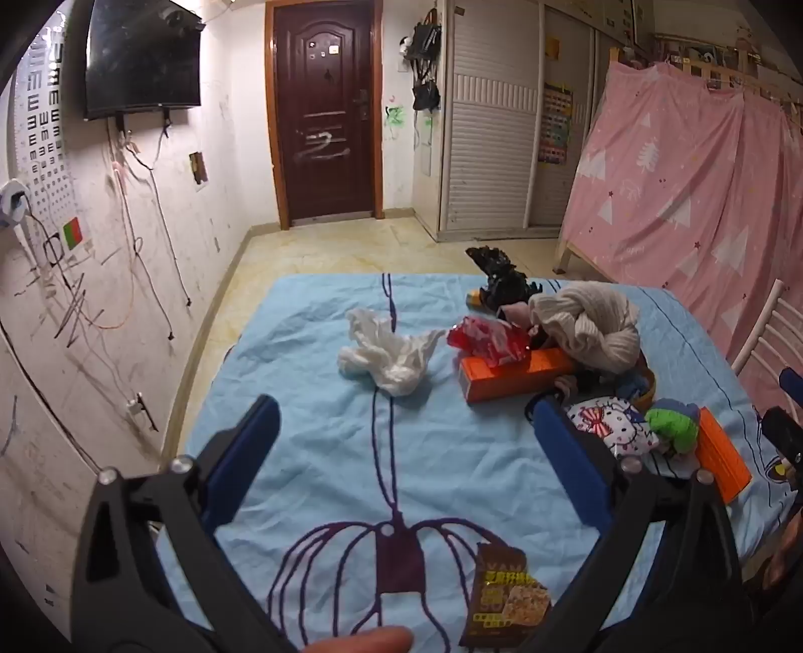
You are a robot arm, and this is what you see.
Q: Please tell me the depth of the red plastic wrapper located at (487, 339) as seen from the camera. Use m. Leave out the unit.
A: 0.217
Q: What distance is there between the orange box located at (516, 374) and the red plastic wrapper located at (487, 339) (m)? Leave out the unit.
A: 0.034
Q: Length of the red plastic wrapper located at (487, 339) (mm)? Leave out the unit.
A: 61
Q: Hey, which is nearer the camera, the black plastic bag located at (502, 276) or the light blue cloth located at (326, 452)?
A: light blue cloth
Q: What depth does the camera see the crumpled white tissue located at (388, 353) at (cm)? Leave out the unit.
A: 22.8
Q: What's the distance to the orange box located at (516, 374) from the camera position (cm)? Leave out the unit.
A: 20.9
